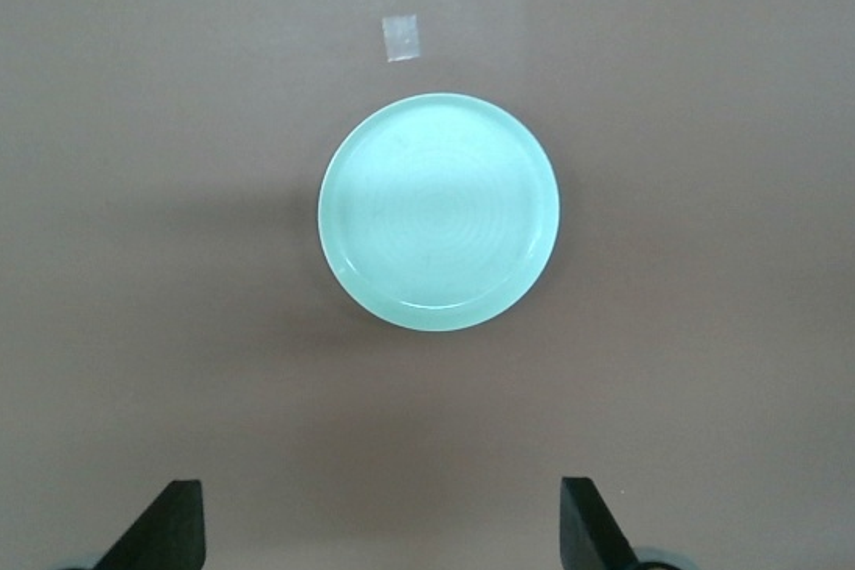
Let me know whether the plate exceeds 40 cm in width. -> no
